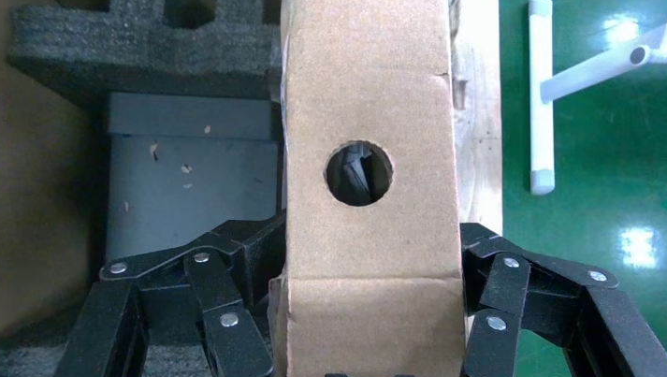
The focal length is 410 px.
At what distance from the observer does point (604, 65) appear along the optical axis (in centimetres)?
85.5

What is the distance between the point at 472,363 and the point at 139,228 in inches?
15.40

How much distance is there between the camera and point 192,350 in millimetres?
307

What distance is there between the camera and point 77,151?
0.41 meters

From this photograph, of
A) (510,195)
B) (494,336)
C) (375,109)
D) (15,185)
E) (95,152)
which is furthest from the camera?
(510,195)

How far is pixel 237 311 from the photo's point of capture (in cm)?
8.8

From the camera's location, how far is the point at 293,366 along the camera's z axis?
0.367 ft

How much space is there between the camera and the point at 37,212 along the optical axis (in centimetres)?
35.2

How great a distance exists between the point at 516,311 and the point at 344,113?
0.07m

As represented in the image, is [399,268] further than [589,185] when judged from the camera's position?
No

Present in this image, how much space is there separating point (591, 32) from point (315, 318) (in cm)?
139.3

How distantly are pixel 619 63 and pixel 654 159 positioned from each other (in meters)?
0.59

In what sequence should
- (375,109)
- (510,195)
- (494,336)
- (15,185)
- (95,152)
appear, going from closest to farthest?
(494,336), (375,109), (15,185), (95,152), (510,195)

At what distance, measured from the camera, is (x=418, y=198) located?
0.378 ft

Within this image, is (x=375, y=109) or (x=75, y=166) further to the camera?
(x=75, y=166)

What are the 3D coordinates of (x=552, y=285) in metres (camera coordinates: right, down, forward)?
(0.057, 0.025, 0.107)

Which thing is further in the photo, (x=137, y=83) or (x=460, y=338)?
(x=137, y=83)

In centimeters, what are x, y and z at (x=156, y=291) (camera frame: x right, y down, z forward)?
(-4.4, 2.5, 10.0)

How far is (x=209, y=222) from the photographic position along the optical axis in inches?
16.23

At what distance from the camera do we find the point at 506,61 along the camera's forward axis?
1.13 metres

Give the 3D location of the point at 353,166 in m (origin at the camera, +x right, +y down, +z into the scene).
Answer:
(0.006, -0.007, 0.122)

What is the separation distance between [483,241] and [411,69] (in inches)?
2.20

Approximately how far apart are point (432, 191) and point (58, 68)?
1.101ft
